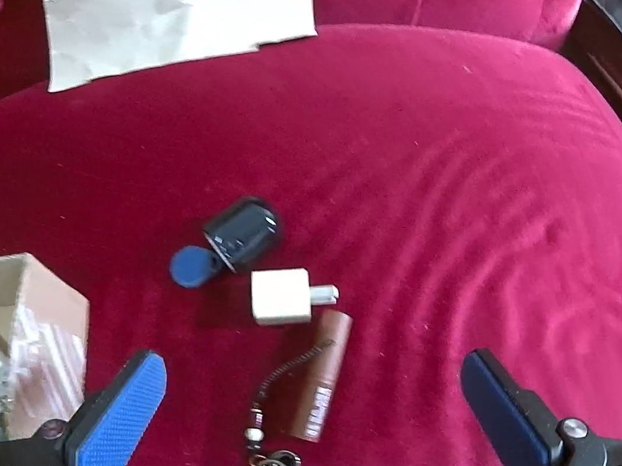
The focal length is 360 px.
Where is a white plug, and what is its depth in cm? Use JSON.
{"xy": [280, 297], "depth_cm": 18.9}
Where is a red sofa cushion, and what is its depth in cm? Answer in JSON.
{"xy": [439, 192], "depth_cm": 25.2}
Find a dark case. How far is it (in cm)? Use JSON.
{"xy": [242, 230], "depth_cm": 19.7}
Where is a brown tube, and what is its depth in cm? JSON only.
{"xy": [322, 378], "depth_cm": 18.3}
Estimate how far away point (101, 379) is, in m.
0.186
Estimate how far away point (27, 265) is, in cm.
14.5
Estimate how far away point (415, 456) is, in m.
0.177
